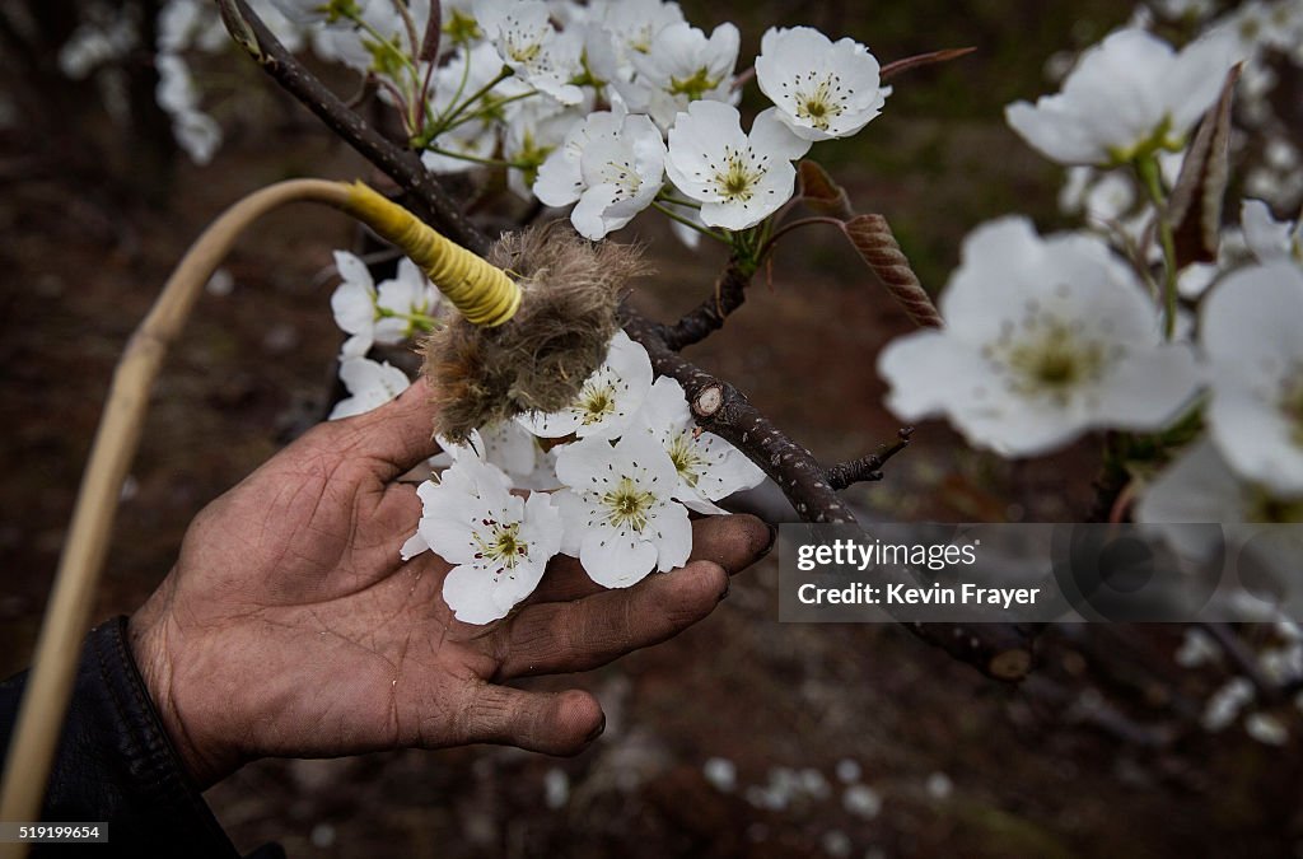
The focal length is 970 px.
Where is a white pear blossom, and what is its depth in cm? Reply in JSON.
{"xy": [1040, 345], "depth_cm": 12.2}
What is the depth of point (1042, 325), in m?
0.122
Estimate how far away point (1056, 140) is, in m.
0.138
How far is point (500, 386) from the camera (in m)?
0.174
